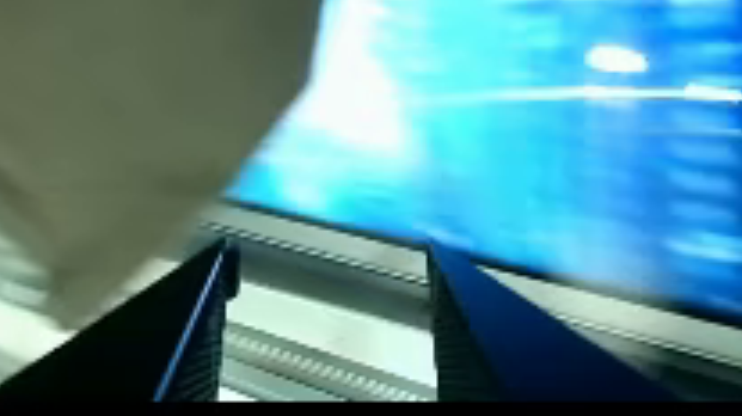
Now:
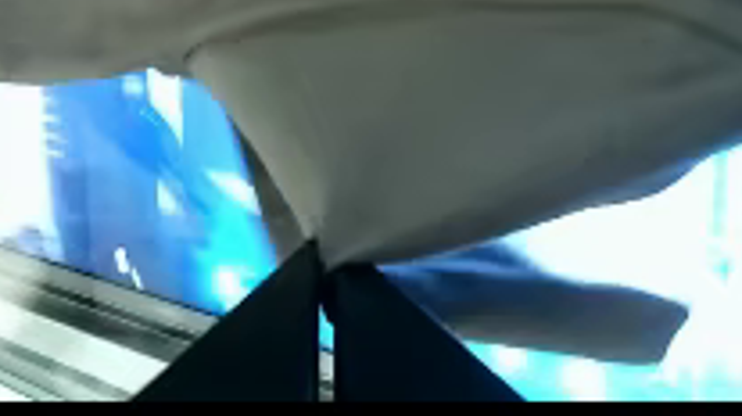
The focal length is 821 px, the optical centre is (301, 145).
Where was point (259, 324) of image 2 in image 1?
on the gripper
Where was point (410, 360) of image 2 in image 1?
on the gripper
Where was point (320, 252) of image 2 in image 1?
on the gripper
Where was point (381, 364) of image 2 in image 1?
on the gripper
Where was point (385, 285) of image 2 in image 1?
on the gripper
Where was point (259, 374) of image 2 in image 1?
on the gripper
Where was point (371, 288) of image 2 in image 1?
on the gripper
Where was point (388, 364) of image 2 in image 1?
on the gripper
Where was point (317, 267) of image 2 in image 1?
on the gripper
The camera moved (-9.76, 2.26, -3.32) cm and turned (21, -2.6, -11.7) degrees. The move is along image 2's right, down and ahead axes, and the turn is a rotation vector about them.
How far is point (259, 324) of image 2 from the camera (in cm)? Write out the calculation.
Match in image 1: it moves with the camera, so can't triangulate
Depth ≈ 15.2 cm
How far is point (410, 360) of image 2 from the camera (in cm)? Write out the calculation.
Match in image 1: it moves with the camera, so can't triangulate
Depth ≈ 13.2 cm
